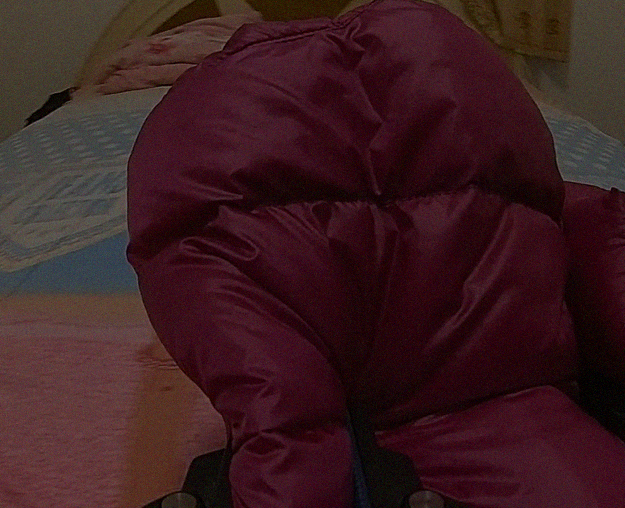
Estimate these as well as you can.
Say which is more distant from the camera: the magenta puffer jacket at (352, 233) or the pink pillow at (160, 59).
The pink pillow, it's more distant.

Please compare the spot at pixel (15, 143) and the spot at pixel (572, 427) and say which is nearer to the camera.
The spot at pixel (572, 427).

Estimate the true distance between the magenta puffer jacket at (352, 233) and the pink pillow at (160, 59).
Straight line: 136.8 cm.

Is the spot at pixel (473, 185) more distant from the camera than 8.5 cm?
Yes.

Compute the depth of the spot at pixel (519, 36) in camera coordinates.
Roughly 155.4 cm from the viewpoint.

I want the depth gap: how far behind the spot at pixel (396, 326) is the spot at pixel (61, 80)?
Just about 157.6 cm.

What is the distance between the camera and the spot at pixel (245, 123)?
13.2 cm, roughly.

